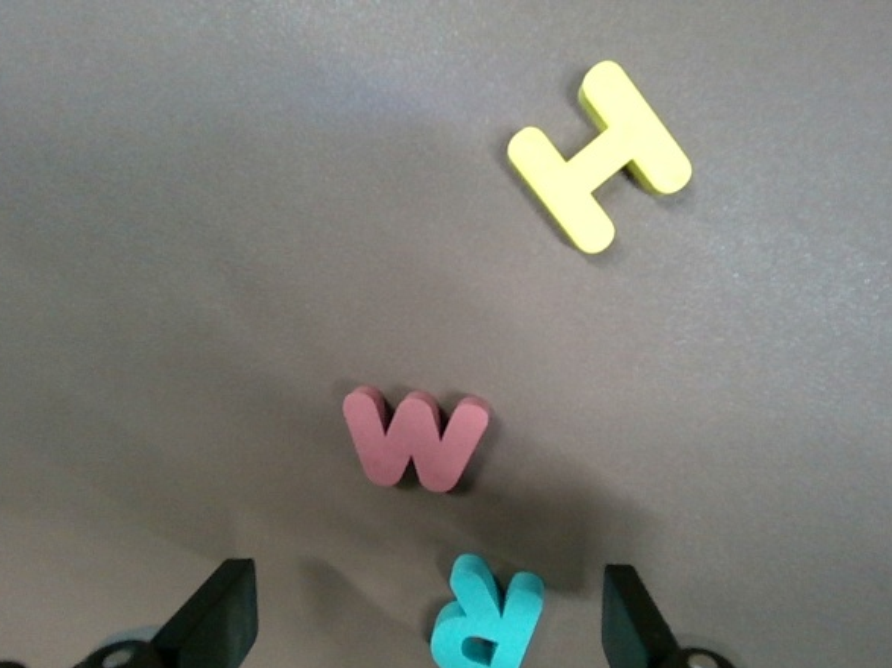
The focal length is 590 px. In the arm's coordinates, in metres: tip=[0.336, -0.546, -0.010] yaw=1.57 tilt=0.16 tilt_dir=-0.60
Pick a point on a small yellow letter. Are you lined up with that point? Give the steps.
Small yellow letter: at (634, 140)
Spot straight below the gripper: (431, 593)
Gap right in the picture ≈ 0.050 m
Gap up in the picture ≈ 0.116 m
Picture right, in the arm's axes = (cos(yaw), sin(yaw)) = (cos(1.57), sin(1.57)) = (0.001, 1.000)
Picture up, in the arm's axes = (-sin(yaw), cos(yaw)) = (-1.000, 0.001)
Move = gap right × picture right + gap up × picture up = 0.050 × (0.001, 1.000) + 0.116 × (-1.000, 0.001) = (-0.116, 0.050) m
Goal = tip + move = (0.336, -0.546) + (-0.116, 0.050) = (0.220, -0.496) m
Distance to move = √((-0.116)² + 0.050²) = 0.126 m
Lined up (within 0.02 m)? 0.126 ≥ 0.02, so no
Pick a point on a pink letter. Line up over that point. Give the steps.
Pink letter: at (383, 448)
Spot straight below the gripper: (431, 593)
Gap right in the picture ≈ -0.008 m
Gap up in the picture ≈ 0.046 m
Picture right, in the arm's axes = (cos(yaw), sin(yaw)) = (cos(1.57), sin(1.57)) = (0.001, 1.000)
Picture up, in the arm's axes = (-sin(yaw), cos(yaw)) = (-1.000, 0.001)
Move = gap right × picture right + gap up × picture up = -0.008 × (0.001, 1.000) + 0.046 × (-1.000, 0.001) = (-0.046, -0.008) m
Goal = tip + move = (0.336, -0.546) + (-0.046, -0.008) = (0.290, -0.554) m
Distance to move = √((-0.046)² + (-0.008)²) = 0.047 m
Lined up to begin with (within 0.02 m)? 0.047 ≥ 0.02, so no
